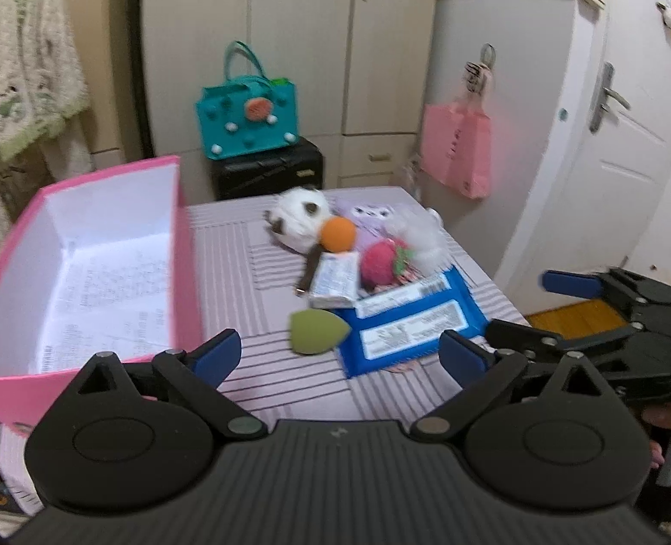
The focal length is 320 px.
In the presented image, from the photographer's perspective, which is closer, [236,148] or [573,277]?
[573,277]

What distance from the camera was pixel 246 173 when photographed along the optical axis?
35.46 inches

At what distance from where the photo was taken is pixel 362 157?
4.149ft

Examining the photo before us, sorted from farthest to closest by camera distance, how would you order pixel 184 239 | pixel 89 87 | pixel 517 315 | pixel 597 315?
pixel 597 315
pixel 89 87
pixel 517 315
pixel 184 239

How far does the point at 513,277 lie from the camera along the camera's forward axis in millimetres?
1002

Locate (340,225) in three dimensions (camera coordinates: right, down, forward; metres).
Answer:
(0.005, -0.052, 0.354)

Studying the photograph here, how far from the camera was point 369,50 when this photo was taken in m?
0.954

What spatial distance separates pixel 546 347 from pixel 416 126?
1.307 m

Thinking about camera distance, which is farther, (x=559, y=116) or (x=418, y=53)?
(x=418, y=53)

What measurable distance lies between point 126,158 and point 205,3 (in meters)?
0.669

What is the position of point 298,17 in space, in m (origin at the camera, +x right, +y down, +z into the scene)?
(-0.122, -0.834, 0.802)

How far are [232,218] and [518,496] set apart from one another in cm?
45.1

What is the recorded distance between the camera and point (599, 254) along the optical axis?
103.9cm

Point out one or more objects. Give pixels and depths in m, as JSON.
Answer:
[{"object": "white plush", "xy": [301, 216], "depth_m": 0.354}, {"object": "striped table", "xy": [265, 336], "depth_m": 0.295}, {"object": "small tissue pack", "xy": [336, 281], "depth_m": 0.322}, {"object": "green teardrop sponge", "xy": [316, 332], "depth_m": 0.271}, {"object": "blue wipes pack", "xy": [402, 328], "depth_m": 0.276}, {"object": "orange ball", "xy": [339, 235], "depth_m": 0.351}]

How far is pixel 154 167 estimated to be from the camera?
1.085 feet

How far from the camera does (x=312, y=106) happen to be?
104.5 cm

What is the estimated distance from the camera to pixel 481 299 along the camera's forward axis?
35.6 cm

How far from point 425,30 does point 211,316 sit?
126.0 cm
